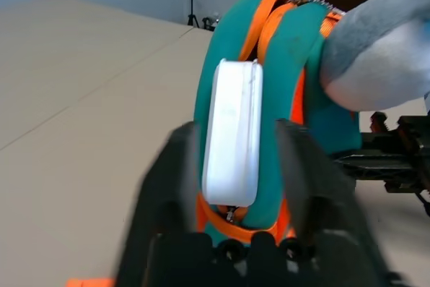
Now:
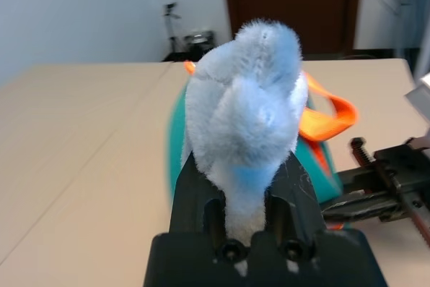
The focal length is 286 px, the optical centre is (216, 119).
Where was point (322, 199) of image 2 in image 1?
[342, 148]
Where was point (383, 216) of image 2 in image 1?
[393, 183]
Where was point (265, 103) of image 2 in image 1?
out of view
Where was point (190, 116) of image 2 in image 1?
moved
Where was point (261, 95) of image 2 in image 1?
out of view
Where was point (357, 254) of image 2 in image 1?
on the gripper
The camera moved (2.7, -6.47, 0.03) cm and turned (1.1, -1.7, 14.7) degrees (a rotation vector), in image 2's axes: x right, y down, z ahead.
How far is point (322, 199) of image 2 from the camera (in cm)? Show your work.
In image 1: (342, 148)
Lens distortion: small
Corrected for the turn = (342, 148) rotated by (-1.1, 1.7, -14.7) degrees = (356, 119)
Shift in y = 119 − 199 = -80 px
Pixels from centre = 119 − 119 = 0 px
Depth = (focal length × move down − pixels from centre × move ahead) / shift = (286 × (-6.47) − 0 × 0.03) / (-80) = (-1850.42 − 0) / (-80) = -1850.42 / (-80) = 23.1 cm
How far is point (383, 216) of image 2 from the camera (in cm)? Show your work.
In image 1: (393, 183)
Lens distortion: small
Corrected for the turn = (393, 183) rotated by (-1.1, 1.7, -14.7) degrees = (417, 141)
Shift in y = 141 − 216 = -75 px
Pixels from centre = 141 − 119 = 22 px
Depth = (focal length × move down − pixels from centre × move ahead) / shift = (286 × (-6.47) − 22 × 0.03) / (-75) = (-1850.42 − 0.66) / (-75) = -1851.08 / (-75) = 24.7 cm
